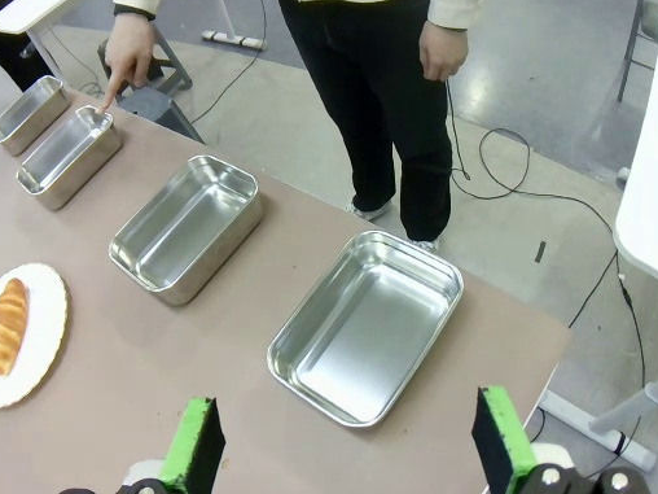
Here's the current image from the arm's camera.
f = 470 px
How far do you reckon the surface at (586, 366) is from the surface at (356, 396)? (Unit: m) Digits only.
1.122
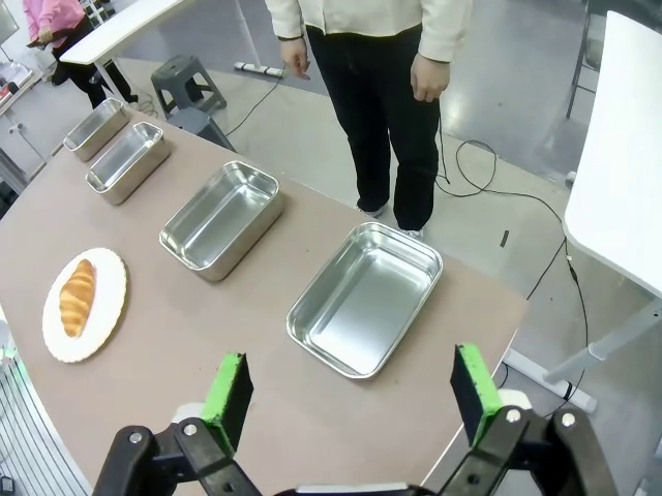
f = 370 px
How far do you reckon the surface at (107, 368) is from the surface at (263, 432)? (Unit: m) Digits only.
0.285
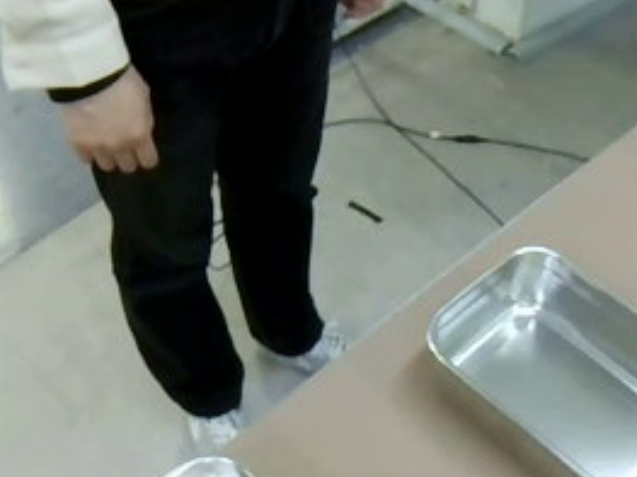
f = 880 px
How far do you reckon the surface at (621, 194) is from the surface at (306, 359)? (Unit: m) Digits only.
0.998
